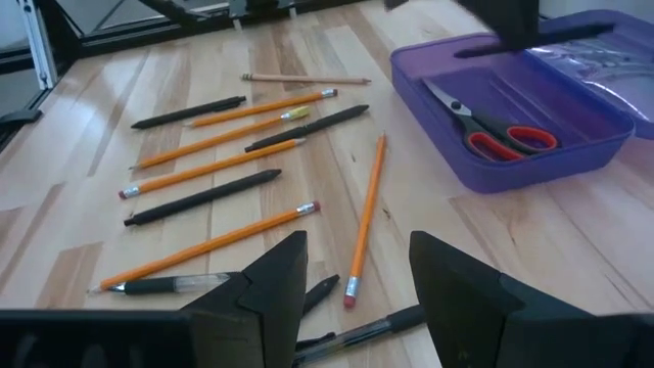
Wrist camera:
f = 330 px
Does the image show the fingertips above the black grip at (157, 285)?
Yes.

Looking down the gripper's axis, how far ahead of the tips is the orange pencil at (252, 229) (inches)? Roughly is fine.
Around 6 in forward.

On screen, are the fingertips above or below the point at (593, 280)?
The fingertips appear above the point at (593, 280) in the picture.

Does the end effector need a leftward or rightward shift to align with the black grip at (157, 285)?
Left, judging by the image.

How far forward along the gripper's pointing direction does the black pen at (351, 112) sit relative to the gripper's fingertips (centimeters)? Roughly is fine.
28 cm forward.

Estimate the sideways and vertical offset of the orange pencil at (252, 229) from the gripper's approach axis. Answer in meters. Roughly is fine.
Shift 0.07 m to the left and 0.07 m down.

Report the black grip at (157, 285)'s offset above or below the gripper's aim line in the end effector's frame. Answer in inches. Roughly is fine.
In the end effector's frame, the vertical correction needed to align with the black grip at (157, 285) is 4 in down.

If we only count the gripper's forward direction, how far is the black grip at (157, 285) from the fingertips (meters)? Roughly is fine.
Roughly 0.10 m.

